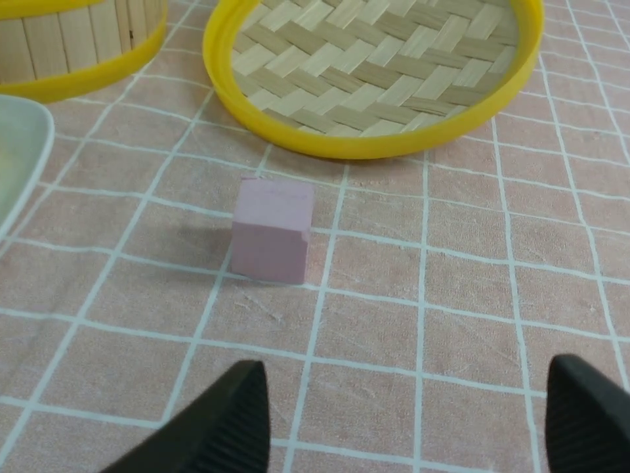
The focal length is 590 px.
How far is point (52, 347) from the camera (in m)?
0.243
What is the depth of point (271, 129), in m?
0.356
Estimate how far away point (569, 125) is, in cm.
43.9
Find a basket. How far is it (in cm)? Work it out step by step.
Location: (359, 79)
Edges: (211, 79), (527, 79)
Size in the image = 527 − 211 = 316 px
Actual size ≈ 20.0 cm
Depth = focal length × actual size / size in the image = 590 × 20.0 / 316 = 37.3 cm
